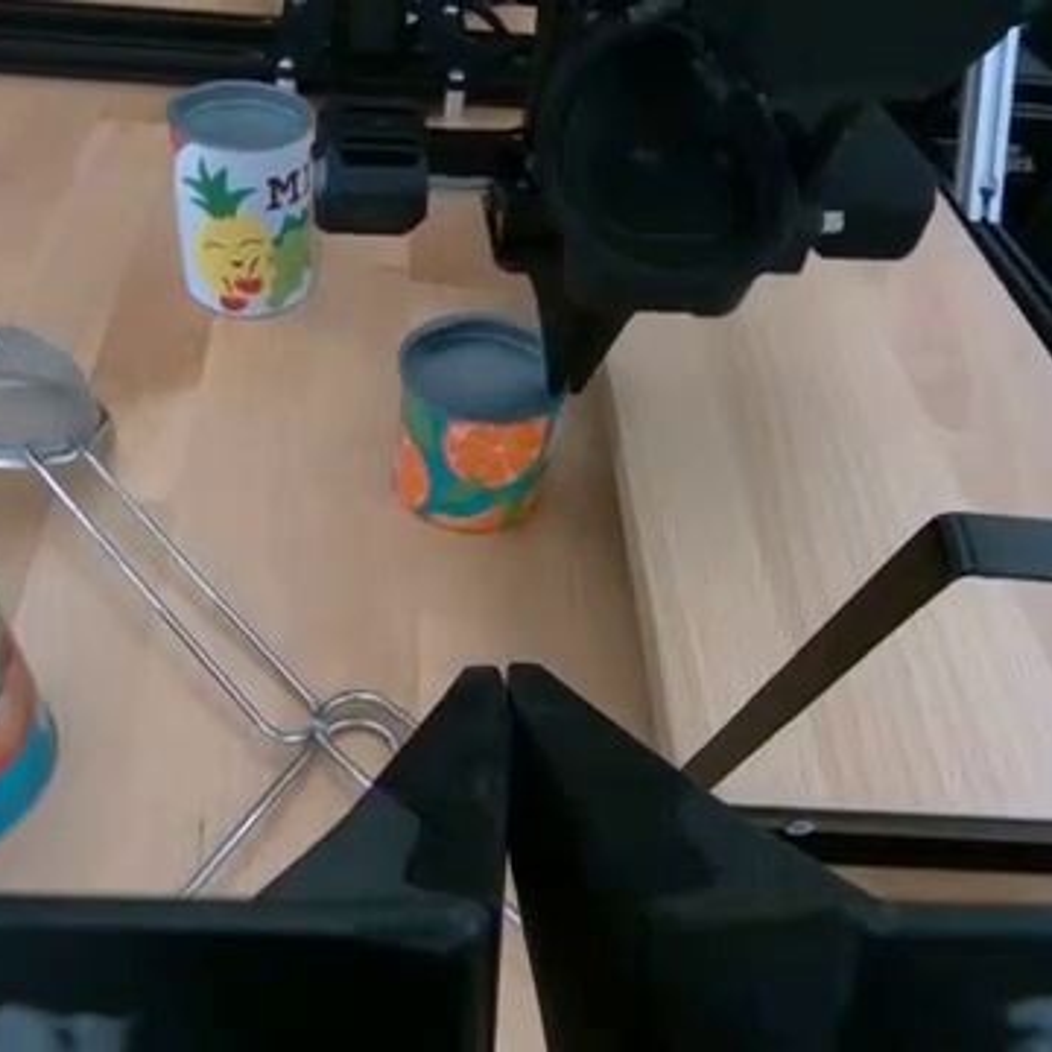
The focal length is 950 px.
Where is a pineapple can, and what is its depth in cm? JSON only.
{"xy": [244, 191], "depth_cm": 40.4}
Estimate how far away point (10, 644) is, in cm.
26.2
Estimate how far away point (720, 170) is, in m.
0.229
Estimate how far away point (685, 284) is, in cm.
23.6
